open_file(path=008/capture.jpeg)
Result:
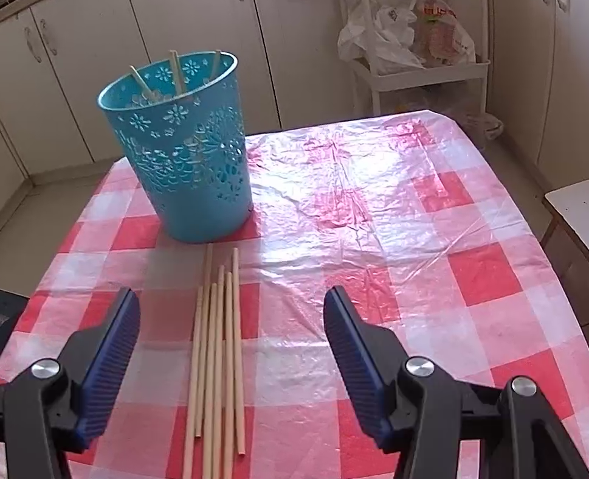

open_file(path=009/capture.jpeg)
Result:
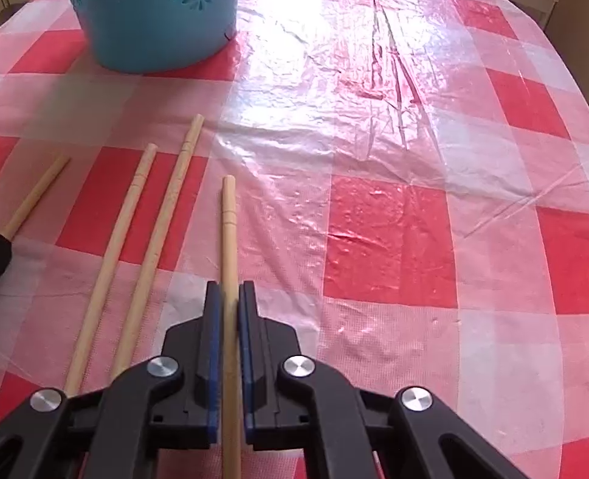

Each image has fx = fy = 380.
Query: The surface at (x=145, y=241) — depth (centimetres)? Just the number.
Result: 14
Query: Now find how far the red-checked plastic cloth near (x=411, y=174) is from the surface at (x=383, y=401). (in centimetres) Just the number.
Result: 11
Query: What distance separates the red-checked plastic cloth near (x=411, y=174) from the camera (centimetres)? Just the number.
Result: 16
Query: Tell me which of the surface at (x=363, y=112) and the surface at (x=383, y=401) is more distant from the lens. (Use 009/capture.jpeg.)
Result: surface at (x=363, y=112)
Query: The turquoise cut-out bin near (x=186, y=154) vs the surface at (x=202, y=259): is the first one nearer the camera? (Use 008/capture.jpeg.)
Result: Yep
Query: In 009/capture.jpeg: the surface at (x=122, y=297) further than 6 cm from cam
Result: Yep
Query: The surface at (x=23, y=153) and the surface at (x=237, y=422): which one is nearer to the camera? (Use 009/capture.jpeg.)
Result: surface at (x=237, y=422)
